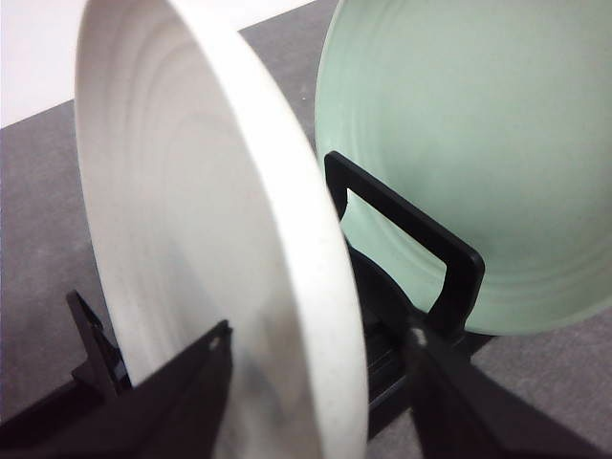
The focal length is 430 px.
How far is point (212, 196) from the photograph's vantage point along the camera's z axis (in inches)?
5.83

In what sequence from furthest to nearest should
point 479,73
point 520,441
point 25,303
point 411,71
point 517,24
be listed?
point 25,303 > point 411,71 > point 479,73 > point 517,24 > point 520,441

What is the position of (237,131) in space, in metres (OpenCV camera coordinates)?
(-0.015, -0.018, 0.080)

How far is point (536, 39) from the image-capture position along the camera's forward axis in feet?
0.628

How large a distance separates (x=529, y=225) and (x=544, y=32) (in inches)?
3.35

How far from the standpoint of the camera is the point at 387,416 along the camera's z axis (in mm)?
211

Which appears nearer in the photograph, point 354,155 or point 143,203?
point 143,203

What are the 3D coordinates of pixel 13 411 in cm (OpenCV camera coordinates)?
(-17.2, 10.3, 24.4)

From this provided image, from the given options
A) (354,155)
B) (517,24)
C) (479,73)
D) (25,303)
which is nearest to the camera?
(517,24)

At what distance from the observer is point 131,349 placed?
0.730ft

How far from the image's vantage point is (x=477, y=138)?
0.736 feet

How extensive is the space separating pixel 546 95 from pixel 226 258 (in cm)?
15.5

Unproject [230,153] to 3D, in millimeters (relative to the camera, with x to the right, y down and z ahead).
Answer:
(-27, -23, 132)

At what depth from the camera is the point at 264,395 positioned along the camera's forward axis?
0.138 metres

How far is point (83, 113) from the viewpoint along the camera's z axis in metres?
0.205

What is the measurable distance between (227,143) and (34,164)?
0.371 meters

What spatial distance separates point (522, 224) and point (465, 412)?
149mm

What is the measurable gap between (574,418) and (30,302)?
332 mm

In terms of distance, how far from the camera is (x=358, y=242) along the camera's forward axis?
26.4 centimetres

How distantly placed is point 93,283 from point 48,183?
146mm

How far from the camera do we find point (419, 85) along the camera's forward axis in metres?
0.245

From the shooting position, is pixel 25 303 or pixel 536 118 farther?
pixel 25 303

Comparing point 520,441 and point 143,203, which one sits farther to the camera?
point 143,203
